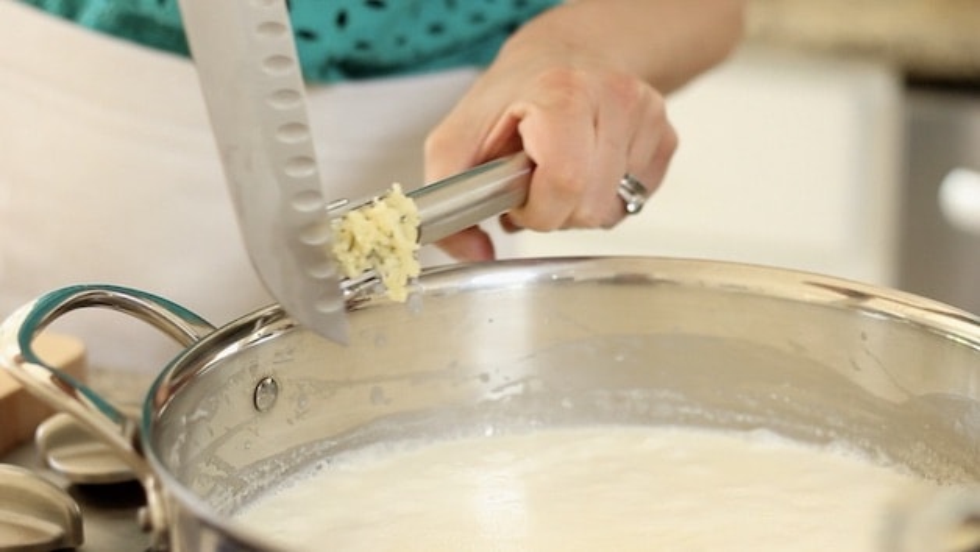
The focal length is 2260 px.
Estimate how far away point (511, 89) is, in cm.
93.7
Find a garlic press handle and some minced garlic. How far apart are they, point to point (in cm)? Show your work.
Garlic press handle: pixel (472, 197), depth ~ 83.4 cm
Minced garlic: pixel (381, 242), depth ~ 80.4 cm
Difference in the image plane ~ 3.6 cm
Depth difference = 83.4 - 80.4 = 3.0 cm
Straight-line distance = sqrt(difference in the image plane**2 + depth difference**2) = sqrt(3.6**2 + 3.0**2) = 4.7 cm
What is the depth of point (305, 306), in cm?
78.4
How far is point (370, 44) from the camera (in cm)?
110.5
